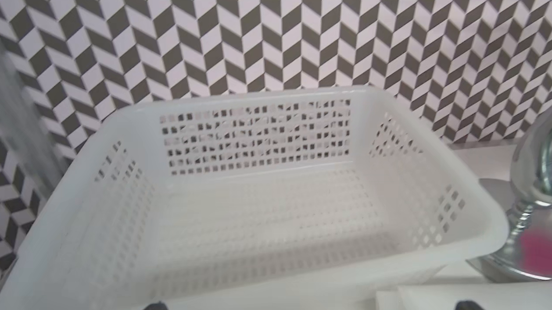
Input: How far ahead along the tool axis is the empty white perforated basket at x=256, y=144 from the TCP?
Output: ~293 mm
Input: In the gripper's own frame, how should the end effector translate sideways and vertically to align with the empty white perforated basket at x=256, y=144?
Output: Left 39 mm, down 108 mm
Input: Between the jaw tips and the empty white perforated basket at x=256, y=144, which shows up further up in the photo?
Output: The empty white perforated basket at x=256, y=144
